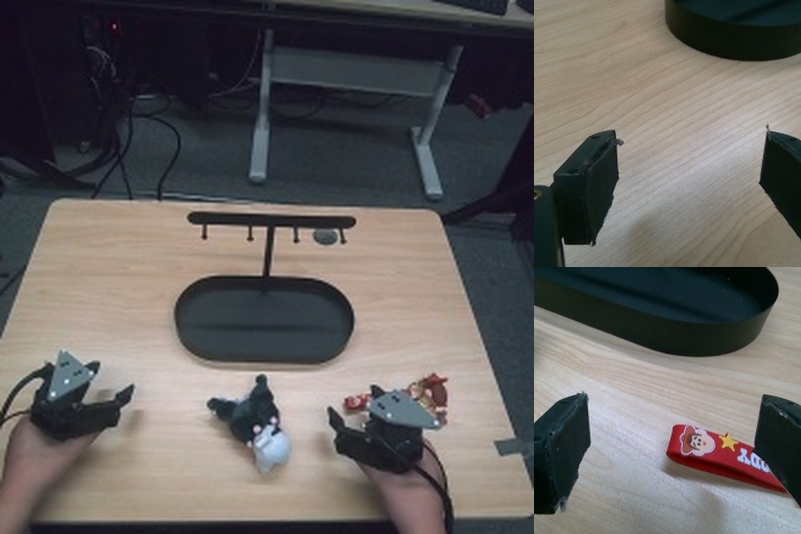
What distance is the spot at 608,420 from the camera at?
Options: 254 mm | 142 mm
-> 142 mm
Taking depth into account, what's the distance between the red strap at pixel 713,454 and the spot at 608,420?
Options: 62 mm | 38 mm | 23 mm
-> 62 mm
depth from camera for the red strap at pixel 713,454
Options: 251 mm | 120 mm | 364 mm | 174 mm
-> 120 mm
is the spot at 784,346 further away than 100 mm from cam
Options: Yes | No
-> Yes
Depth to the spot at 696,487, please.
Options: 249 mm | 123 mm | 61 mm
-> 123 mm
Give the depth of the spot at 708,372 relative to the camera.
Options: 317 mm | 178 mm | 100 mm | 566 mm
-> 178 mm
